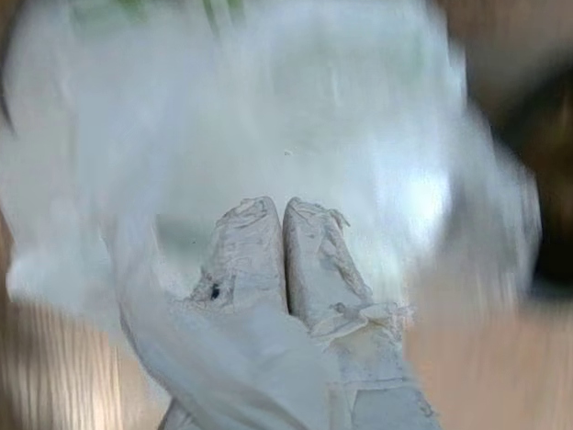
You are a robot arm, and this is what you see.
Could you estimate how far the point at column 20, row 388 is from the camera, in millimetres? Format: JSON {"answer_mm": 648}
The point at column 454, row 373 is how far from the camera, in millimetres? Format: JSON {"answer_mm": 908}
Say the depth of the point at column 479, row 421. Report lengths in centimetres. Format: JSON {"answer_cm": 95.1}
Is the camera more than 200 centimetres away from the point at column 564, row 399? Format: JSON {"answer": false}
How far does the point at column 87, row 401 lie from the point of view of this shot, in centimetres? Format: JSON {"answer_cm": 68.3}
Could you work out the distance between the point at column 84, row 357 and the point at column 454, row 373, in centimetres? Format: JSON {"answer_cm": 54.7}
